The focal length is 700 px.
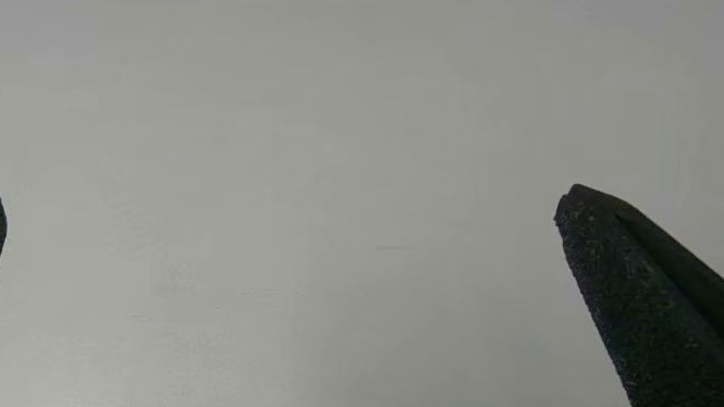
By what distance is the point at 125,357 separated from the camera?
22.5 centimetres

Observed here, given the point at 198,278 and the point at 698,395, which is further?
the point at 198,278

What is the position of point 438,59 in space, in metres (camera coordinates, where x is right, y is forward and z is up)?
(0.032, 0.327, 0.064)

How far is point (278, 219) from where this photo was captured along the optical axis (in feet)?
0.872

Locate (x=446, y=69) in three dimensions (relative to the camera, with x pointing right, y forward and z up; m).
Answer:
(0.035, 0.323, 0.059)

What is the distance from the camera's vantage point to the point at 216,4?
1.162 feet

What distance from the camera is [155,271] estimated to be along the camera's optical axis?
0.813 feet

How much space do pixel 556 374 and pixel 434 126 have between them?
0.114 metres

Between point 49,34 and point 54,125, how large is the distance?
71mm

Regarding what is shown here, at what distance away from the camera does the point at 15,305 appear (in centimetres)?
23.6

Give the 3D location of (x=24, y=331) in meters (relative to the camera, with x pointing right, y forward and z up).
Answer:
(-0.118, 0.229, -0.045)

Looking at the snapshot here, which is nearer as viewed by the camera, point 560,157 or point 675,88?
point 560,157

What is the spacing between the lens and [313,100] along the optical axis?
30.8cm

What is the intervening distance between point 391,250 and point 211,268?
6.5 cm

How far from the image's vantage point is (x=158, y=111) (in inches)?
11.93

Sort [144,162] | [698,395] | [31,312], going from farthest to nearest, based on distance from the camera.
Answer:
[144,162] > [31,312] > [698,395]

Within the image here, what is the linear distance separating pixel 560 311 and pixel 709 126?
111 millimetres

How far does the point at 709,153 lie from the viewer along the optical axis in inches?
11.47

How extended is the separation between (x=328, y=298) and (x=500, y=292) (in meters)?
0.057

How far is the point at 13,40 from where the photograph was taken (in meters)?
0.335

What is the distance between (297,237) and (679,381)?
177 millimetres

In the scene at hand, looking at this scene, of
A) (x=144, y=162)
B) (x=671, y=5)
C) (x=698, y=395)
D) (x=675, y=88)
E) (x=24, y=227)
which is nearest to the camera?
(x=698, y=395)

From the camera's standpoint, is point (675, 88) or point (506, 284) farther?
point (675, 88)
